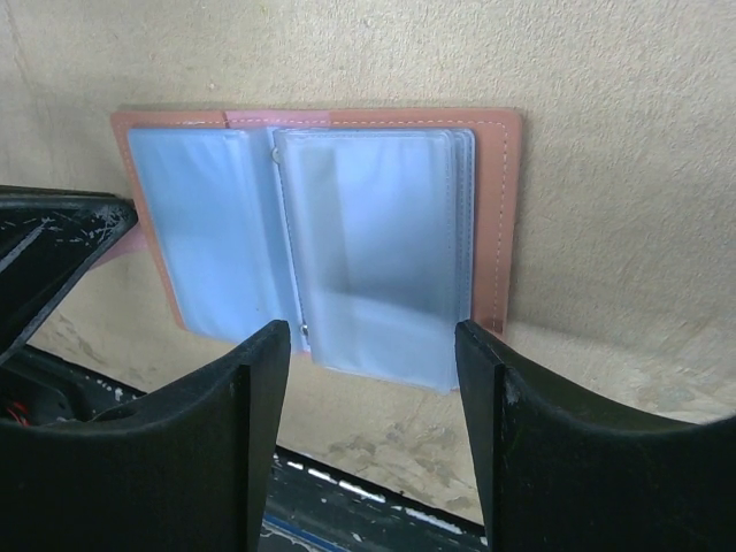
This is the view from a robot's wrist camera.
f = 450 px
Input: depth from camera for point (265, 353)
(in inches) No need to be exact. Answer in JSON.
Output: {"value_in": 5}
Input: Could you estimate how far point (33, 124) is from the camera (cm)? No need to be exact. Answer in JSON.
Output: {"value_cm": 20}
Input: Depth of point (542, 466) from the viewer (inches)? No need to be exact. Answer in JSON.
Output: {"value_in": 3}
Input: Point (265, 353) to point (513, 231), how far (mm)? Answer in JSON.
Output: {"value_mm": 84}
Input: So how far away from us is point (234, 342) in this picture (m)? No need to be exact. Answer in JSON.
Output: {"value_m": 0.21}
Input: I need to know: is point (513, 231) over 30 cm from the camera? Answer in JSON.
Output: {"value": false}
